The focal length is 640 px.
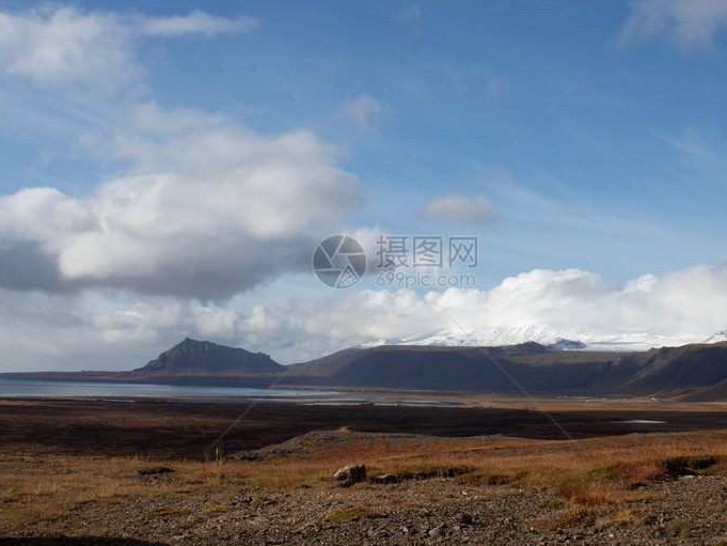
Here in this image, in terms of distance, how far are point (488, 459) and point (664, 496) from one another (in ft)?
55.0

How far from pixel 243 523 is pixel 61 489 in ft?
40.8

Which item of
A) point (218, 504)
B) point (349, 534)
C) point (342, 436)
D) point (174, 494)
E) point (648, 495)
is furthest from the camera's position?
point (342, 436)

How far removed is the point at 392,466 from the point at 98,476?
14.0 m

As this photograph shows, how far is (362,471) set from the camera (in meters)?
26.3

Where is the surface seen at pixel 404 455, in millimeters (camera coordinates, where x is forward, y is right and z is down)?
(42132, 2691, 11994)

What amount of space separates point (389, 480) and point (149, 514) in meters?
9.71

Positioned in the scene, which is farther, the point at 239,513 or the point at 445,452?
the point at 445,452

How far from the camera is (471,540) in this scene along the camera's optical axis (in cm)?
1380

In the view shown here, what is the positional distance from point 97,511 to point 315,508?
7.39 metres

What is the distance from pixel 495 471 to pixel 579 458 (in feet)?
19.7

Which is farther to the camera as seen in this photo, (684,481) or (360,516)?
(684,481)

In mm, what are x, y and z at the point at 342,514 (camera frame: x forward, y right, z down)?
(16801, -538, 6276)

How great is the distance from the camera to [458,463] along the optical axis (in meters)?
29.8

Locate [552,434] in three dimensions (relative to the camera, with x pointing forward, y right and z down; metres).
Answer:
(77.78, 23.17, 19.81)

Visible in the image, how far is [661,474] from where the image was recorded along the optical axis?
20749mm

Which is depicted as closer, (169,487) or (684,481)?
(684,481)

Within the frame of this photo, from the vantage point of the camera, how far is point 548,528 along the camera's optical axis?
14.4 metres

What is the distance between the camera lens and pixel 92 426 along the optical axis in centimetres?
7790

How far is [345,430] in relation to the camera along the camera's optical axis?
62246 millimetres

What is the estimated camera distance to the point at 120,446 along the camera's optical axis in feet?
200

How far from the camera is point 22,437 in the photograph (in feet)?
208

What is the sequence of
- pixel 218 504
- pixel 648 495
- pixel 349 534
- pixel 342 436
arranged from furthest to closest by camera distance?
1. pixel 342 436
2. pixel 218 504
3. pixel 648 495
4. pixel 349 534
